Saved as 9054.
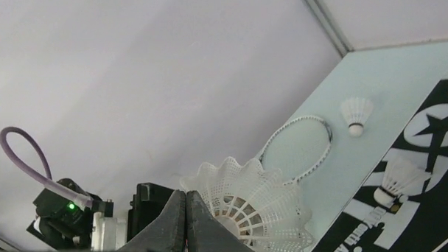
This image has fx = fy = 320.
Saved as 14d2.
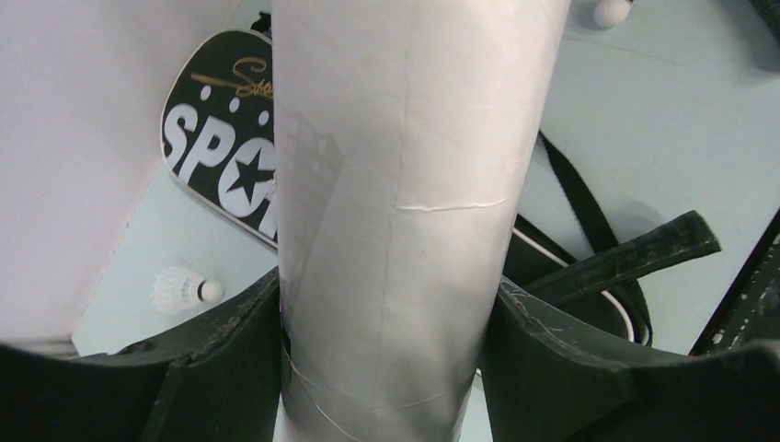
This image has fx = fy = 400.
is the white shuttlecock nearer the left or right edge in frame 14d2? left
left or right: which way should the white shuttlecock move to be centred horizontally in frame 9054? left
